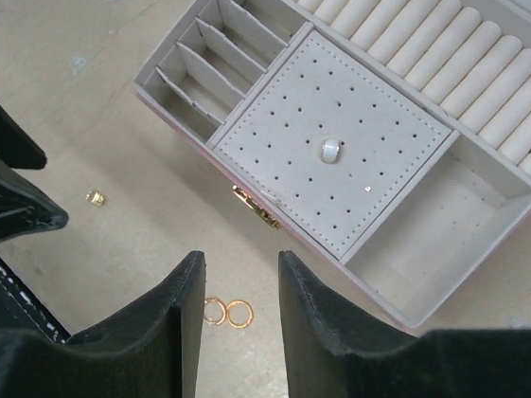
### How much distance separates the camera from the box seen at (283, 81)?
Approximately 9.8 inches

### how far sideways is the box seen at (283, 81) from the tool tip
1.0 inches to the right

